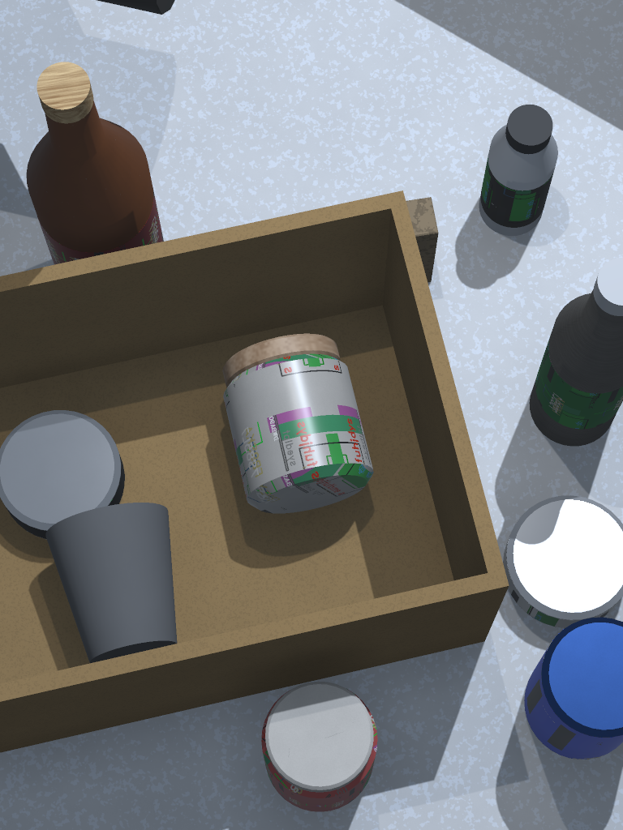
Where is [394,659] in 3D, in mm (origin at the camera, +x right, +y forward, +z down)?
(55, 1248, 162)

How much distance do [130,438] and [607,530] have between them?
33.3cm

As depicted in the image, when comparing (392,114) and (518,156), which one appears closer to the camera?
(518,156)

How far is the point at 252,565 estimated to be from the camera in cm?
127.6

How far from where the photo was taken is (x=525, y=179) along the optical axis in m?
1.26

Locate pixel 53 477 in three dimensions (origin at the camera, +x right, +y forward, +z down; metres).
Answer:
(-0.173, 1.259, 0.042)

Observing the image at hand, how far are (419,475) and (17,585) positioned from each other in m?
0.28

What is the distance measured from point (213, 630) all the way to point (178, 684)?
0.360 feet

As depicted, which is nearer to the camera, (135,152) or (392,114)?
(135,152)

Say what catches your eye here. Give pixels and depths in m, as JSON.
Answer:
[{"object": "can", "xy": [58, 469], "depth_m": 1.261}, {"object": "bottle", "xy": [518, 172], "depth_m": 1.260}]

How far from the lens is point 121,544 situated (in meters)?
1.20

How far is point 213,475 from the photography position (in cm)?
129.6

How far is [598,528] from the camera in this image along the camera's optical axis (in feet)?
4.10

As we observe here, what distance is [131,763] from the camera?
1.24 metres

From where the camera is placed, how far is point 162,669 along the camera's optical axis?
110.2 centimetres

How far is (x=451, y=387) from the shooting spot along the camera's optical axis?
1138 millimetres

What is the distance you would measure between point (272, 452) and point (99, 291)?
15.2cm

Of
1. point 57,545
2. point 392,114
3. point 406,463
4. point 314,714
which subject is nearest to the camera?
point 314,714
